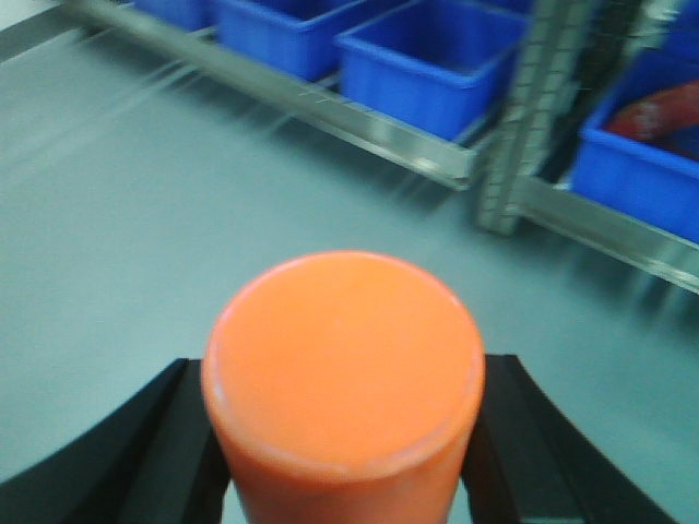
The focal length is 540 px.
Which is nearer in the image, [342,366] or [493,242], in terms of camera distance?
[342,366]

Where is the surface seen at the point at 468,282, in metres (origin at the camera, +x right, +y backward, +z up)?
(0.341, -1.406, -0.115)

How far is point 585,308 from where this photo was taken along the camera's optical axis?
1348 millimetres

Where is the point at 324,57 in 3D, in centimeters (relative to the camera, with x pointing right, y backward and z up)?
(-3.2, -142.0, 47.5)

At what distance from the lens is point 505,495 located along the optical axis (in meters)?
0.085

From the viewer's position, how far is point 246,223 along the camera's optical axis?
1544mm

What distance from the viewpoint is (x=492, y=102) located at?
1335 millimetres

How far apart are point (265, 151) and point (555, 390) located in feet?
3.617

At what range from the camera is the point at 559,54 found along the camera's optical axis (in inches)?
42.97

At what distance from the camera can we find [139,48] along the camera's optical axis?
2.203 m

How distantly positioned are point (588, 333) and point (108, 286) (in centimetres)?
119.6

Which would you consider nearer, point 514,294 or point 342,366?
point 342,366

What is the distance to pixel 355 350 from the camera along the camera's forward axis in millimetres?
103

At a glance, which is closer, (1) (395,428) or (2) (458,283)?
(1) (395,428)

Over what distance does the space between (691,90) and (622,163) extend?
34.2 centimetres

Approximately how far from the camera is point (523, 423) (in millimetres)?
101

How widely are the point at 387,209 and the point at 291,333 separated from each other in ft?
4.897

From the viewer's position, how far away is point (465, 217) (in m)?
1.563

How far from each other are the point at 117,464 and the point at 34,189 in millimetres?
1802

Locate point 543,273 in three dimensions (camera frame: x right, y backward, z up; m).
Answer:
(0.542, -1.423, -0.093)

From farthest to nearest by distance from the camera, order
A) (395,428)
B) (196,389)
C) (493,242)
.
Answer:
(493,242), (196,389), (395,428)

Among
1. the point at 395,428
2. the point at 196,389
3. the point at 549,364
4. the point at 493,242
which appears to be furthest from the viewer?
the point at 493,242

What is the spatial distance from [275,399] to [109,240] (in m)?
1.535
